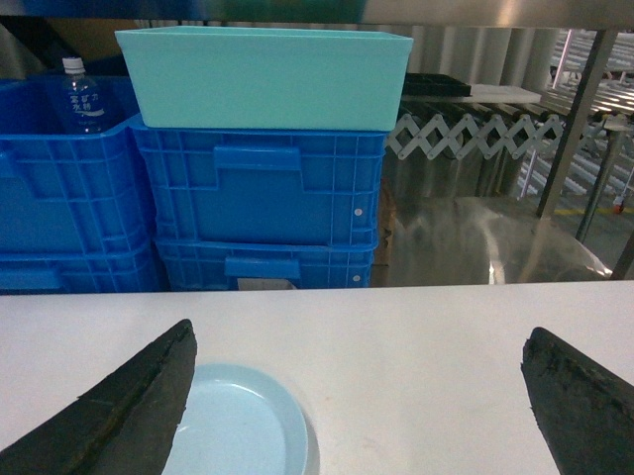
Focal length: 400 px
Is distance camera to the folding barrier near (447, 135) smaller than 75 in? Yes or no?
Yes
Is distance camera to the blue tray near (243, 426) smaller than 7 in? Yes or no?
No
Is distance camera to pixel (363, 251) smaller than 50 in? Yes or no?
Yes
